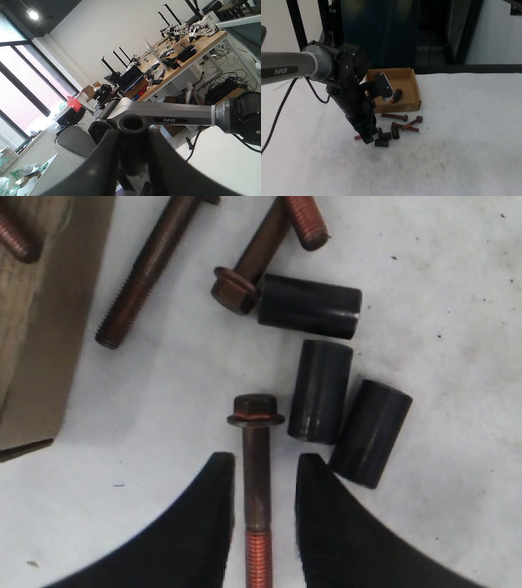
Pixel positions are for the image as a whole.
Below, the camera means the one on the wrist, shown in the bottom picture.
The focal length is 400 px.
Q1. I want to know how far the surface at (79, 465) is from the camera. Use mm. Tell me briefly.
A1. The surface at (79, 465) sits about 152 millimeters away.

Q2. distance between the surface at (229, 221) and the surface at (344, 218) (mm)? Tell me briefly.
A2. Estimated: 43 millimeters.

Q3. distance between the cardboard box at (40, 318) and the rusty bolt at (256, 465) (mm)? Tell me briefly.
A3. ~82 millimeters

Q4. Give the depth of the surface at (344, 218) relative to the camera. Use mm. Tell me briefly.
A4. That's 150 millimeters.

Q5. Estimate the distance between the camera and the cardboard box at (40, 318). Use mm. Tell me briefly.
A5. 119 millimeters, roughly.

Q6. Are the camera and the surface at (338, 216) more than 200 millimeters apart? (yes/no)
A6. No

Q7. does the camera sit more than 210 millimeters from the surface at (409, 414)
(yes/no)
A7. No

